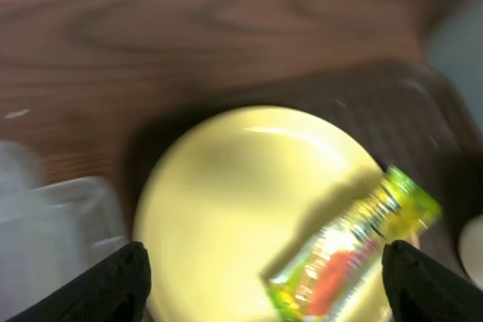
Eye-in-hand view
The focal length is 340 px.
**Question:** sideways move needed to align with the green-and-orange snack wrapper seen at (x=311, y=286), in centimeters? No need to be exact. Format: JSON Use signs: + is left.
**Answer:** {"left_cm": -3}

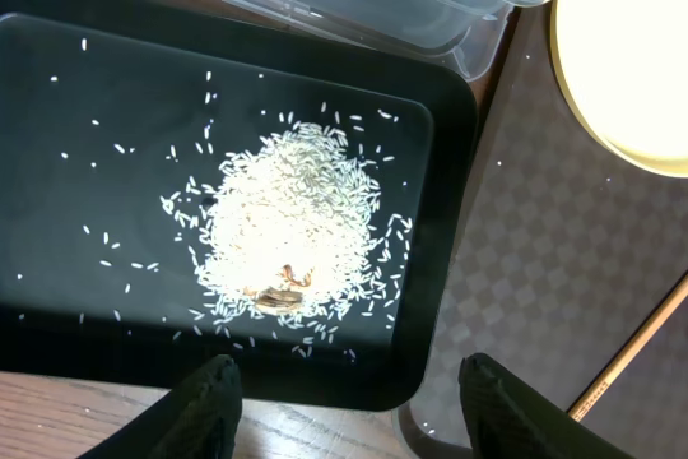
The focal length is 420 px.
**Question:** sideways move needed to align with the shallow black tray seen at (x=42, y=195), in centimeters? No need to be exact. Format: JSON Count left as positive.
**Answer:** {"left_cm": 17}

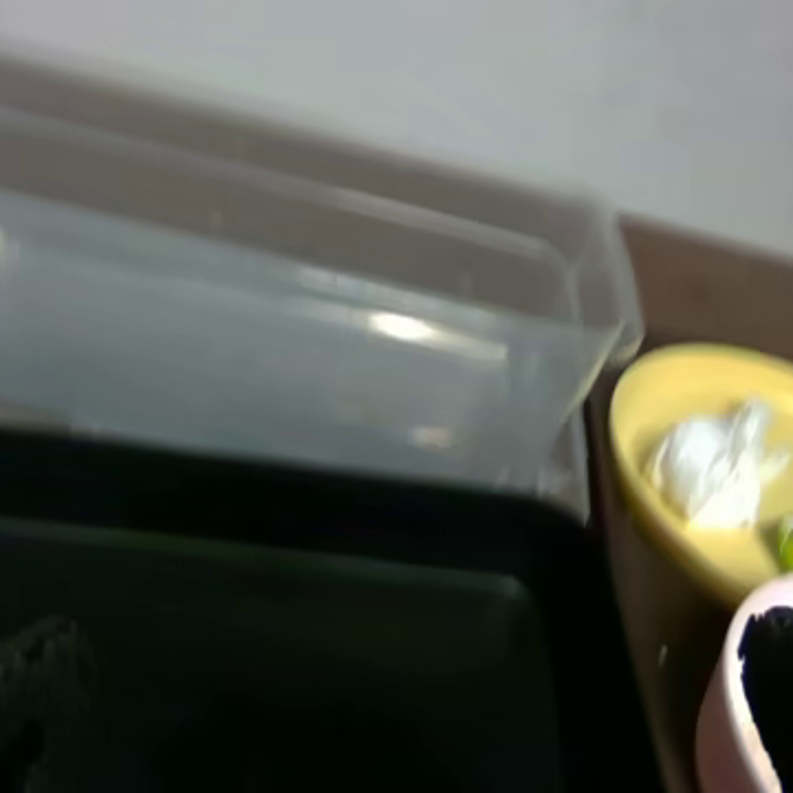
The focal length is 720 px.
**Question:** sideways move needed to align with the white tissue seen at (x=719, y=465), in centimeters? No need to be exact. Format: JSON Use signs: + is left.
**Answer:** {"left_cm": -13}

